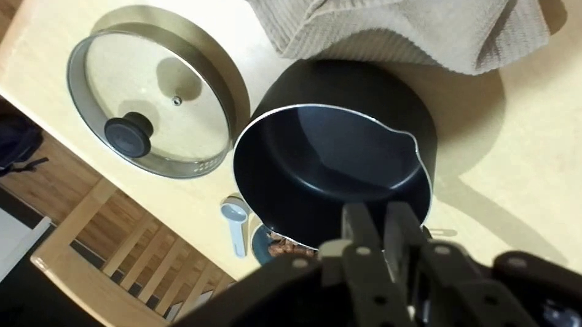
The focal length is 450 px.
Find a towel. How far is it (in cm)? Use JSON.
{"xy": [454, 18], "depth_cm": 37.1}
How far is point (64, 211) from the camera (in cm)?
236.8
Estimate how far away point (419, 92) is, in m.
0.450
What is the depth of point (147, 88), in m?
0.542
